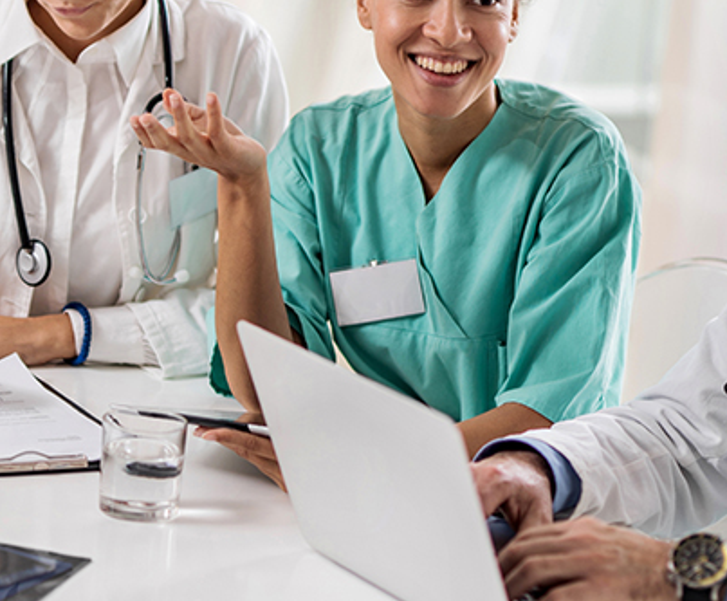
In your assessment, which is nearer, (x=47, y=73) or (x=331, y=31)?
(x=47, y=73)

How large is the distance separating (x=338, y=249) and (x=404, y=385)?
0.23 m

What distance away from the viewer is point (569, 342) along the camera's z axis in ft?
6.62

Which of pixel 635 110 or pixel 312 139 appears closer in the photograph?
pixel 312 139

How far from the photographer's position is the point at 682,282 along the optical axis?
2407mm

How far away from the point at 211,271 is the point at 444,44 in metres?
0.63

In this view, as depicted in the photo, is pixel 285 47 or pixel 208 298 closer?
pixel 208 298

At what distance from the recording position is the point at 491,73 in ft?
6.94

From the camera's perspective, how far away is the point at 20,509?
1640mm

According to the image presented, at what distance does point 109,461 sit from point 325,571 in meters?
0.28

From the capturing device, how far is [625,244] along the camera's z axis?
204 centimetres

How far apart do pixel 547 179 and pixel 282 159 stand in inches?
16.9

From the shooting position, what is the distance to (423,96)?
2.10m

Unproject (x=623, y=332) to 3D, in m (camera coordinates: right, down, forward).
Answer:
(0.37, 0.05, 2.10)

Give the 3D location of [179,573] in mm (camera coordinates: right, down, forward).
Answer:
(-177, 264, 1486)

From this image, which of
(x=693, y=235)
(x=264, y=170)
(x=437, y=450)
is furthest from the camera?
(x=693, y=235)

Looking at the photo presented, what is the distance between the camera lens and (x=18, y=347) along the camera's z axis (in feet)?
7.23

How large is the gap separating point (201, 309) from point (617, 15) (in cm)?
221

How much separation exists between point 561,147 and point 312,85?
7.13 ft

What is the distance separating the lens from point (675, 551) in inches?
53.9

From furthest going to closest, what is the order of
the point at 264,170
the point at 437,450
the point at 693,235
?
the point at 693,235
the point at 264,170
the point at 437,450

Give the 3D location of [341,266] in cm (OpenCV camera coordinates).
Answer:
(-3, -5, 225)

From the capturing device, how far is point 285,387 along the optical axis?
144cm
